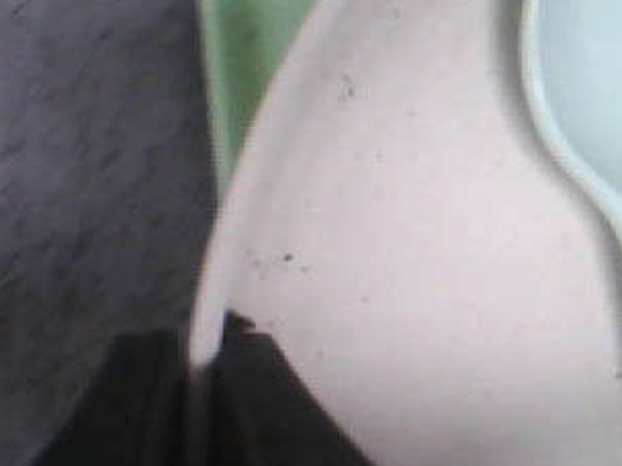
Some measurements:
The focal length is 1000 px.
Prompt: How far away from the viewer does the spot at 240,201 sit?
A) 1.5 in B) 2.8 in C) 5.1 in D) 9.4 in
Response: C)

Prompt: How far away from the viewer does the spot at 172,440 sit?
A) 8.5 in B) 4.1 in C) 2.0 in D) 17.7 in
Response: B)

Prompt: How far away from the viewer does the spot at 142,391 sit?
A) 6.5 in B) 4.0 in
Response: B)

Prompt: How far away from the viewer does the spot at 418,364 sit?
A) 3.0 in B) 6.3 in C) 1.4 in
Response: B)

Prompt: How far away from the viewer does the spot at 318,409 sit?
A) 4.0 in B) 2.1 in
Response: A)

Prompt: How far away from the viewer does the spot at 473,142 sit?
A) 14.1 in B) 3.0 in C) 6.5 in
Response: C)

